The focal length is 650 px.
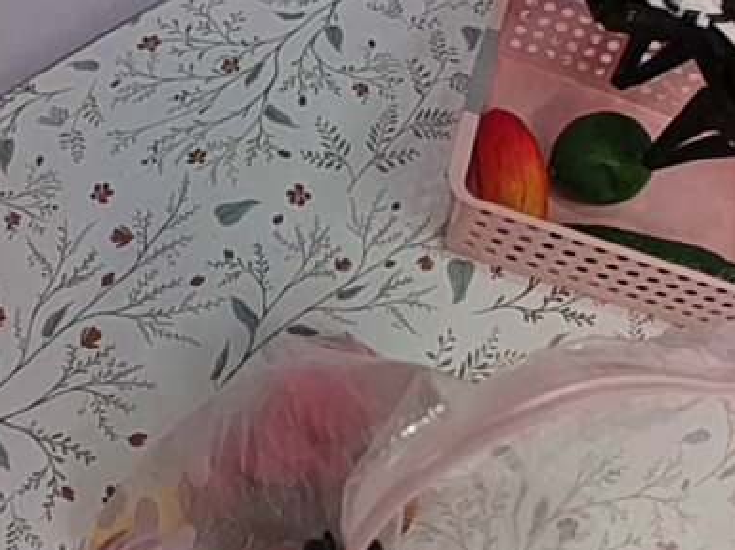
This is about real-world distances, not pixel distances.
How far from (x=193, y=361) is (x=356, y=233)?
0.456 ft

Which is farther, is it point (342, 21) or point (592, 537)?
point (342, 21)

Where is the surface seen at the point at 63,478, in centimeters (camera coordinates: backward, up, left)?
(-35.8, -12.8, 18.5)

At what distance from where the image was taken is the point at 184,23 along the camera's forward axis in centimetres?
50.6

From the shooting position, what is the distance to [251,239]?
43.4cm

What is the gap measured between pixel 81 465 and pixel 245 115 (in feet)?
0.904

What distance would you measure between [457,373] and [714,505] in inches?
8.19

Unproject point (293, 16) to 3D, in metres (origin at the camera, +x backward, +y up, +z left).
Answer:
(-0.519, 0.219, 0.062)

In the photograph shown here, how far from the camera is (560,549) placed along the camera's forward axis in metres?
0.372

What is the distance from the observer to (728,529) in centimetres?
38.2

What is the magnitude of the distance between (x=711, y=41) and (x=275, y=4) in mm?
357

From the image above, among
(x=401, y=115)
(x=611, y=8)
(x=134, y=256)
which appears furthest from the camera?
(x=401, y=115)

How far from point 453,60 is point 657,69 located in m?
0.174

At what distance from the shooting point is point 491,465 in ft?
1.282

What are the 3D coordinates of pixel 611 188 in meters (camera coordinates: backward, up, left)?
(-0.432, 0.059, -0.171)

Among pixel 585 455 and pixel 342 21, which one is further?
pixel 342 21

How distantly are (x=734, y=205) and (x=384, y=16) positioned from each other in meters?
0.337

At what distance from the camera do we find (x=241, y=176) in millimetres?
452

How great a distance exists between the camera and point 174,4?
1.687 ft

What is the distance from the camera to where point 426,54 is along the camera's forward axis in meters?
0.515

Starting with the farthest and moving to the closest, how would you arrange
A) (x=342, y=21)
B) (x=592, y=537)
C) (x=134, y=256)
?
(x=342, y=21) → (x=134, y=256) → (x=592, y=537)

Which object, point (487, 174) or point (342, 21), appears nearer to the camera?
point (487, 174)

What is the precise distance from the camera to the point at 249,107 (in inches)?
18.76
